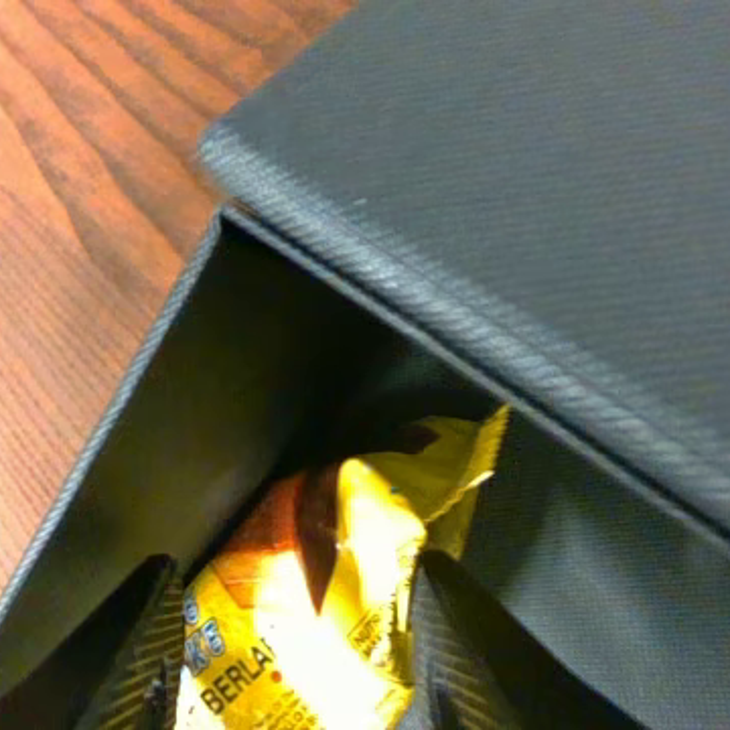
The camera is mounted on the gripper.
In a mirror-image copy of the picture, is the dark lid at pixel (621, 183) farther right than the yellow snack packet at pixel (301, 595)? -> No
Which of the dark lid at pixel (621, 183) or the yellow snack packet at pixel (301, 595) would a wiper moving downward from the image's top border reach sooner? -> The dark lid
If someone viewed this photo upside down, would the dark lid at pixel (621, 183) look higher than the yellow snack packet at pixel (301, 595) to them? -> No
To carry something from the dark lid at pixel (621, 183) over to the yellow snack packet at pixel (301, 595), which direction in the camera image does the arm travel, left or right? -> Left
